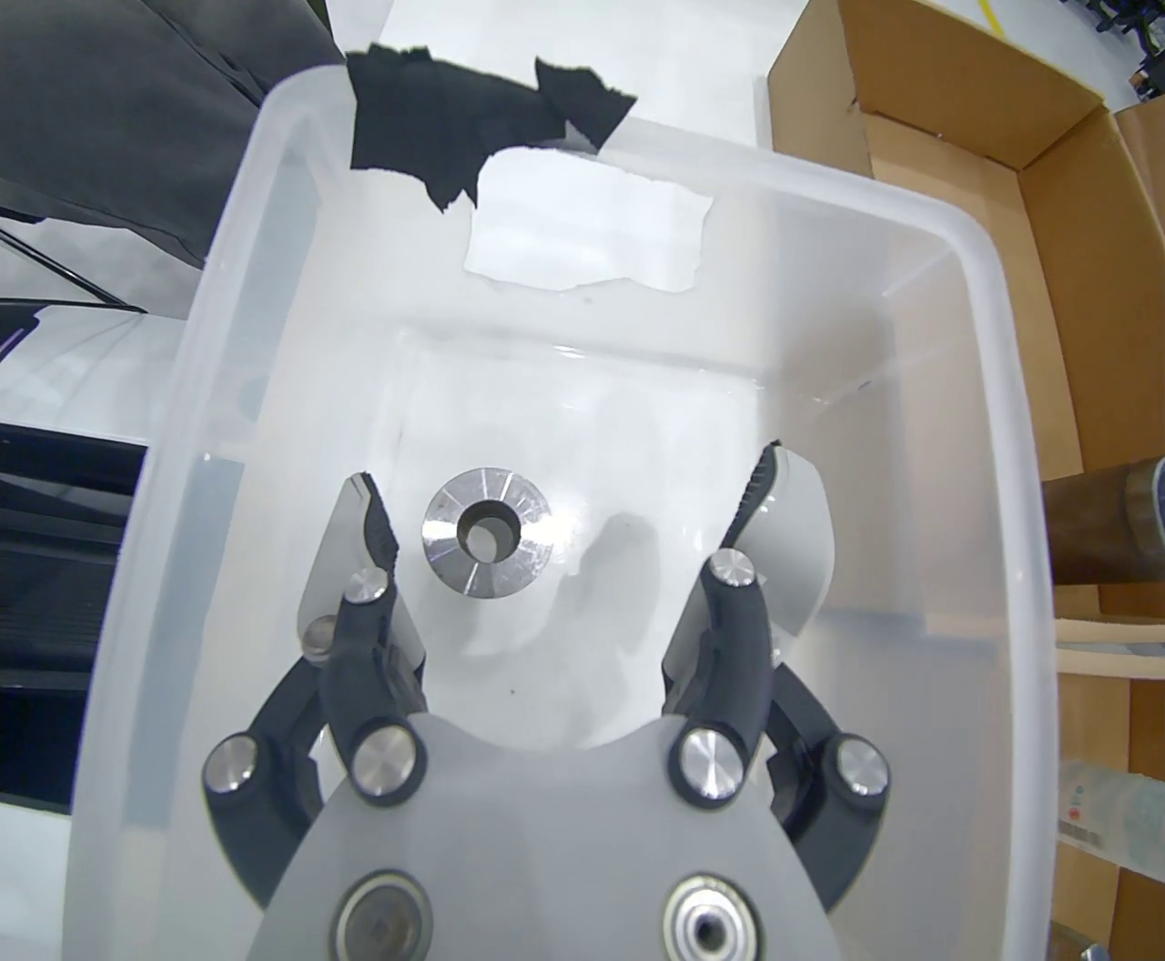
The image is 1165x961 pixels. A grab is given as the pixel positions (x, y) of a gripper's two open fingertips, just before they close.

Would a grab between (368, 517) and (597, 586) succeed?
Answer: No

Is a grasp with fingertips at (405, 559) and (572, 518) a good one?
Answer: Yes

